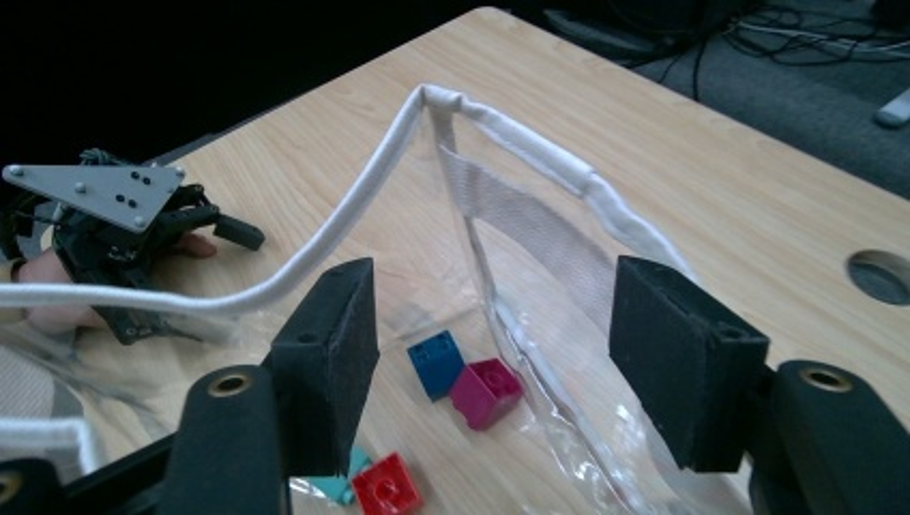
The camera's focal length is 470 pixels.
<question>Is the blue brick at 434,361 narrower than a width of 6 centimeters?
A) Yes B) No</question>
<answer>A)</answer>
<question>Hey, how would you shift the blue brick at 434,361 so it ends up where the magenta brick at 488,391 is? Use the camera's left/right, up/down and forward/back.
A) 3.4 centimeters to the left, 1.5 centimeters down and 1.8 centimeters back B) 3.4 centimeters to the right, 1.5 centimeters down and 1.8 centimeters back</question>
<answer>B)</answer>
